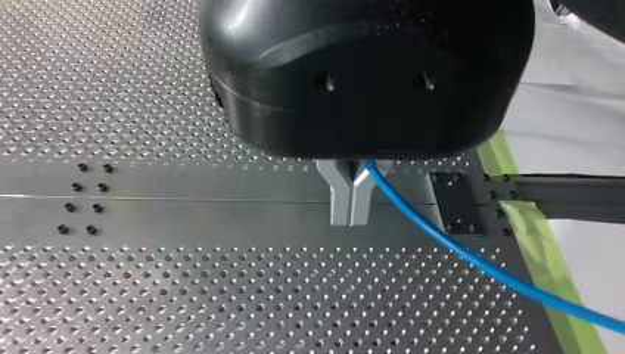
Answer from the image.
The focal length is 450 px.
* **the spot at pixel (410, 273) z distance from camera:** 52 cm.
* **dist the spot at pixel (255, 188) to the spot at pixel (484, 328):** 31 cm.
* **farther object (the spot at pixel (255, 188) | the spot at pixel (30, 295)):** The spot at pixel (255, 188).
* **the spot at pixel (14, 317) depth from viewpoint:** 44 cm.
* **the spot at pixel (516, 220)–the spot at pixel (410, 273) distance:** 18 cm.
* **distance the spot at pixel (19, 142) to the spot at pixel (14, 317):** 24 cm.
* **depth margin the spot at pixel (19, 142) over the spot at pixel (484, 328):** 8 cm.
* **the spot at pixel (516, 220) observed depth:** 59 cm.
